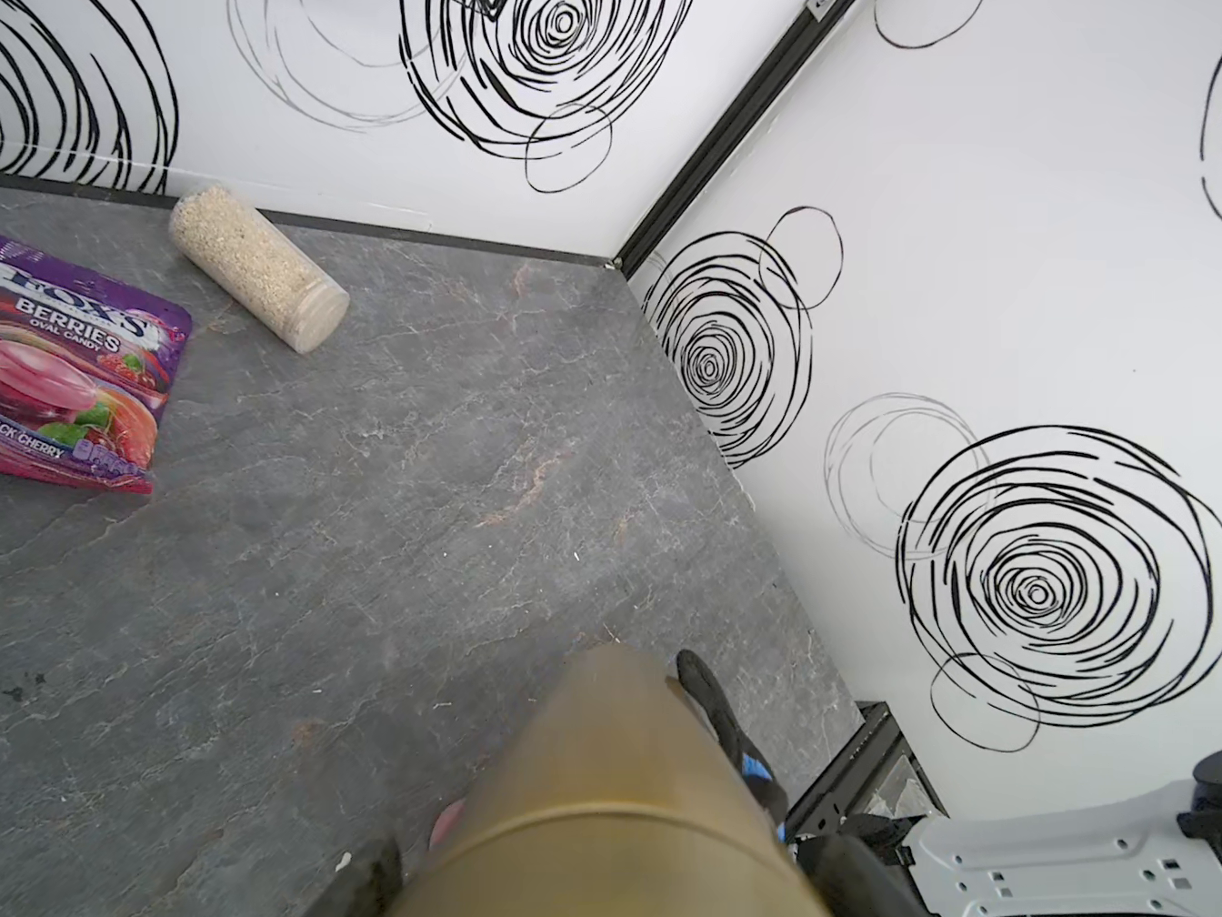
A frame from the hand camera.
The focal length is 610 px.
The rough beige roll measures 2.4 inches across.
